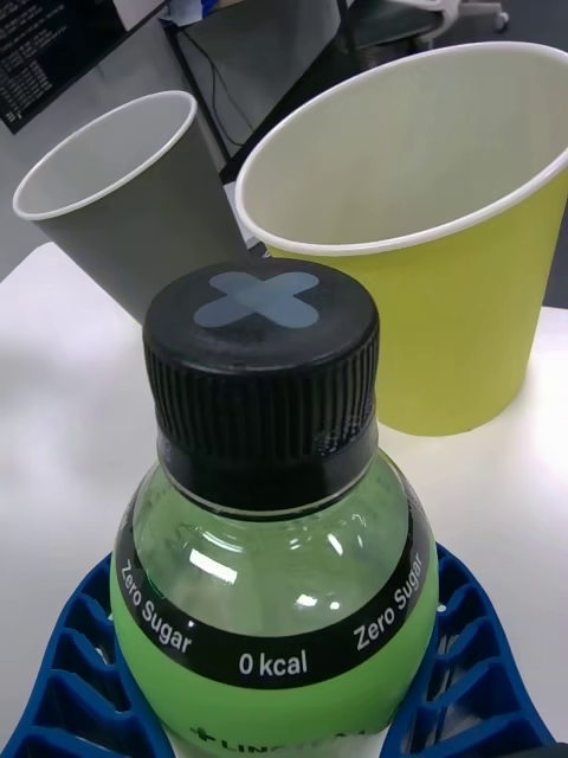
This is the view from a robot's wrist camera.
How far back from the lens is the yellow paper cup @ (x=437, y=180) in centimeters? around 37.4 centimeters
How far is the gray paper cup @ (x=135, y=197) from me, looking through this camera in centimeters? around 40.4 centimeters
